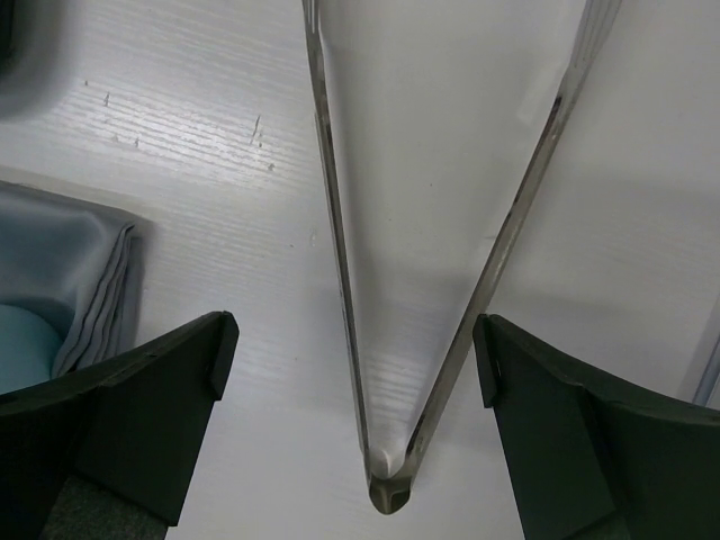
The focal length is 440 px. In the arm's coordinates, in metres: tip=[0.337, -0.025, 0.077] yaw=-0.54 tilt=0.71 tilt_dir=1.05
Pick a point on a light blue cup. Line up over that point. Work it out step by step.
Light blue cup: at (30, 342)
Going straight down, the gripper lands at: (361, 285)
Error right in the image ≈ -0.150 m
Error up in the image ≈ -0.024 m
Image right, in the arm's axes = (cos(yaw), sin(yaw)) = (cos(-0.54), sin(-0.54)) = (0.858, -0.514)
Image up, in the arm's axes = (-sin(yaw), cos(yaw)) = (0.514, 0.858)
Move = error right × image right + error up × image up = -0.150 × (0.858, -0.514) + (-0.024) × (0.514, 0.858) = (-0.141, 0.057) m
New position = tip + move = (0.337, -0.025) + (-0.141, 0.057) = (0.196, 0.032) m
Distance to move = √((-0.141)² + 0.057²) = 0.152 m
Lined up to begin with (within 0.02 m)? 0.152 ≥ 0.02, so no
